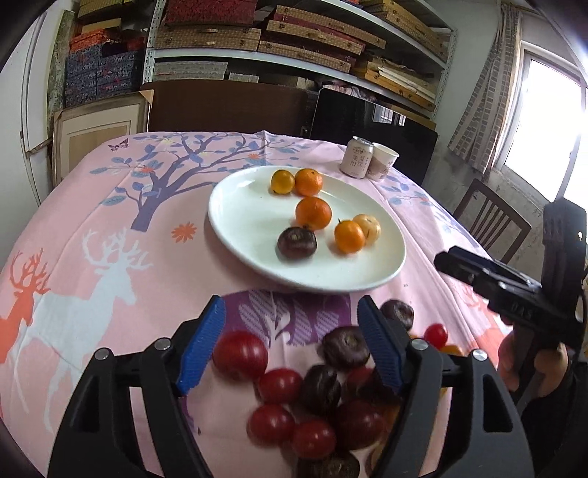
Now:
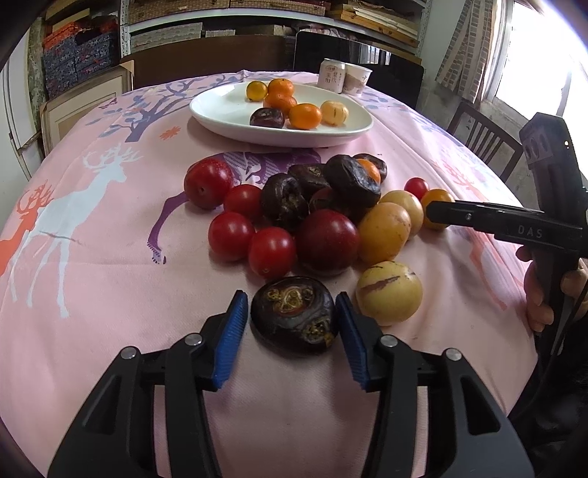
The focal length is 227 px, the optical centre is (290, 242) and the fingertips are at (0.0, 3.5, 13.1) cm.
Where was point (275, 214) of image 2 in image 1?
[314, 409]
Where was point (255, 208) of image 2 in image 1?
[293, 396]
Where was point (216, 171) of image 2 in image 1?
[250, 351]
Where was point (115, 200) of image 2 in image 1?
[125, 335]
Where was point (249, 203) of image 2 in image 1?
[287, 392]
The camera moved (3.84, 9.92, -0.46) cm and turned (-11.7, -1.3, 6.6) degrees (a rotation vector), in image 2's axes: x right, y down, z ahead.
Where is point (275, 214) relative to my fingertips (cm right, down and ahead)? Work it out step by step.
Same point in image 1: (314, 409)
Lens distortion: too large to triangulate
Estimated depth ≈ 14.1 cm
Right of the camera = (x - centre x) · depth / focal length = (275 - 290) · 14.1 / 227 = -0.9 cm
Down from the camera = (y - centre y) · depth / focal length = (214 - 242) · 14.1 / 227 = -1.7 cm
From the fingertips = (right, down, depth) - fingertips = (-0.9, -1.7, 14.1) - (0.0, 3.5, 13.1) = (-0.9, -5.2, 1.0) cm
If I closed now, would that point be between the fingertips? no
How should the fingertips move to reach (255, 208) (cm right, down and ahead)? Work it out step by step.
Same point in image 1: (293, 396)
Lens distortion: too large to triangulate
Estimated depth ≈ 15.0 cm
Right of the camera = (x - centre x) · depth / focal length = (255 - 290) · 15.0 / 227 = -2.3 cm
Down from the camera = (y - centre y) · depth / focal length = (208 - 242) · 15.0 / 227 = -2.2 cm
From the fingertips = (right, down, depth) - fingertips = (-2.3, -2.2, 15.0) - (0.0, 3.5, 13.1) = (-2.3, -5.7, 1.9) cm
If I closed now, would that point be between the fingertips? no
